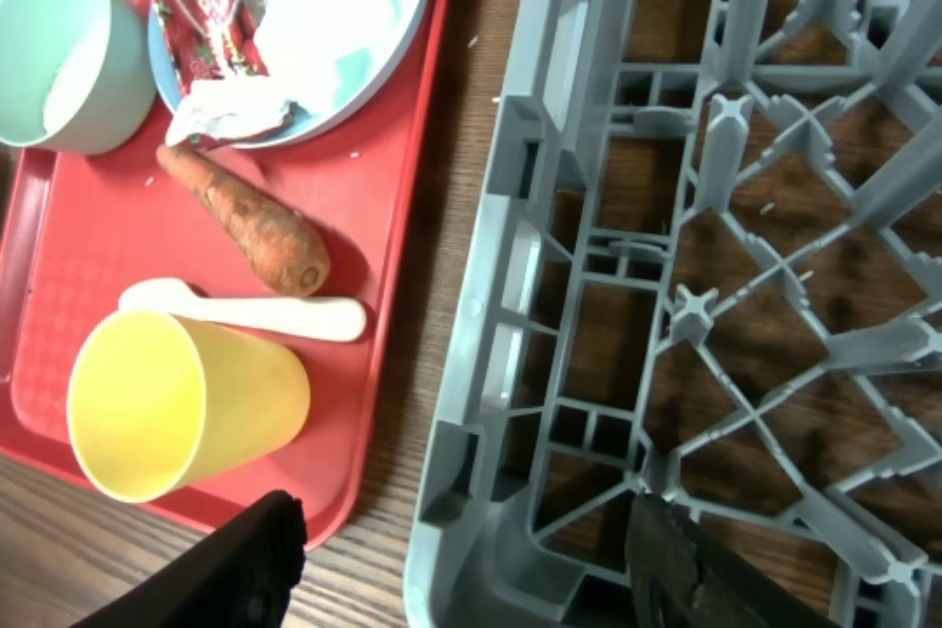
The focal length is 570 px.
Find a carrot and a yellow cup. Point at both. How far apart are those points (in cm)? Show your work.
Carrot: pixel (276, 236), depth: about 26.8 cm
Yellow cup: pixel (185, 389), depth: about 28.4 cm
Offset in the image plane: about 9.1 cm
Depth offset = 28.4 - 26.8 = 1.6 cm
Total distance = sqrt(offset in the image plane^2 + depth offset^2) = sqrt(9.1^2 + 1.6^2) = 9.2 cm
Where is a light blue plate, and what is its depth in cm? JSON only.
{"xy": [365, 70], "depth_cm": 28.5}
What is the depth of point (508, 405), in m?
0.19
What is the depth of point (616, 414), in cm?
22.3
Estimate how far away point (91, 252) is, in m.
0.36
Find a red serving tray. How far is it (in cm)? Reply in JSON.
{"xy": [109, 229], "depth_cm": 35.7}
